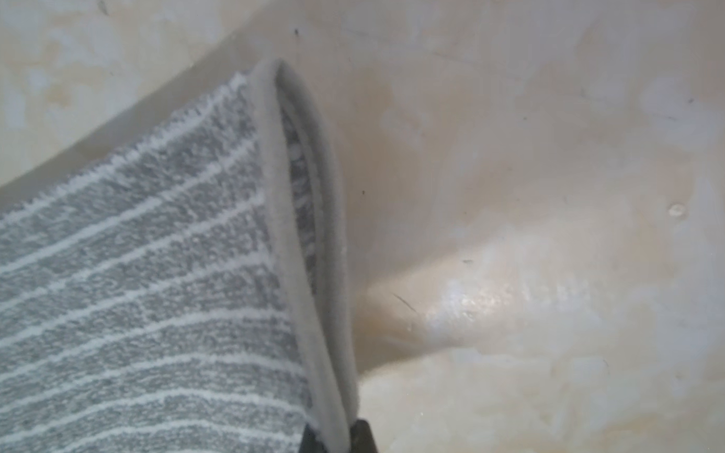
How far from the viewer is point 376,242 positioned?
0.119 metres

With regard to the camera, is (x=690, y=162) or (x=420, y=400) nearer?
(x=690, y=162)

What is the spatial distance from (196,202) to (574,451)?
167mm

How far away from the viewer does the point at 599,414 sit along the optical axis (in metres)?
0.137

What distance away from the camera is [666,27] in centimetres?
9.5

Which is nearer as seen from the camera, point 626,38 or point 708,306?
point 626,38

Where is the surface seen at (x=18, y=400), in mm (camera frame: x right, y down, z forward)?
(-145, 68, 143)

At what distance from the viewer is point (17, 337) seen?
0.133 meters

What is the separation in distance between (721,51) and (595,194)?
1.75 inches

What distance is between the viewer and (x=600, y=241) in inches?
4.53

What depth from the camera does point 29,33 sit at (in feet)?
0.333

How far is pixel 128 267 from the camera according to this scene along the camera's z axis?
120 mm

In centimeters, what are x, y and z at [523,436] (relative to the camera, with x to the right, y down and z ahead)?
(6.3, 7.7, 14.3)

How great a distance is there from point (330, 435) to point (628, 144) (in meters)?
0.111

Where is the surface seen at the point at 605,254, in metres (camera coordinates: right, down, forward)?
(0.078, 0.008, 0.116)

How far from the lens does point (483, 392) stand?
137 mm

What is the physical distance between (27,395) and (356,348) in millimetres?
139

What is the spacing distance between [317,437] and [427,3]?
4.25 inches

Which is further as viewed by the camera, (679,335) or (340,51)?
(679,335)

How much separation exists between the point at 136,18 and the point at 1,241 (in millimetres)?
92

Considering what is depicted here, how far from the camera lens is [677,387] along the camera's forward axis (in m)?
0.131
